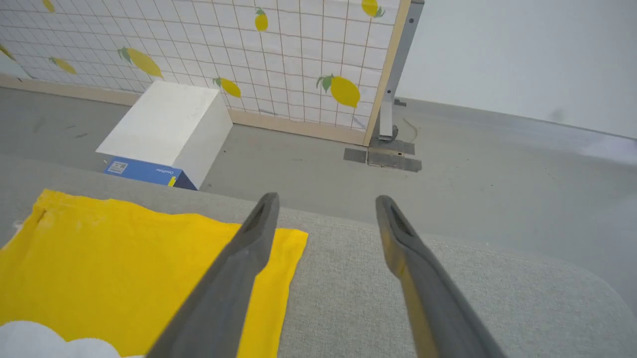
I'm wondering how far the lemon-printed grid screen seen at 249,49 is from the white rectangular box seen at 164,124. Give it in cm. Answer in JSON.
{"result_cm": 30.3}
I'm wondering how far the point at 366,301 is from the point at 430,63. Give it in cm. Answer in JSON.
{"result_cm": 73.4}
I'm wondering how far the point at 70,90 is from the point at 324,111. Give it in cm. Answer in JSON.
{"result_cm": 95.9}
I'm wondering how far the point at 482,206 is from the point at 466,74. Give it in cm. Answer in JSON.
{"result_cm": 40.0}
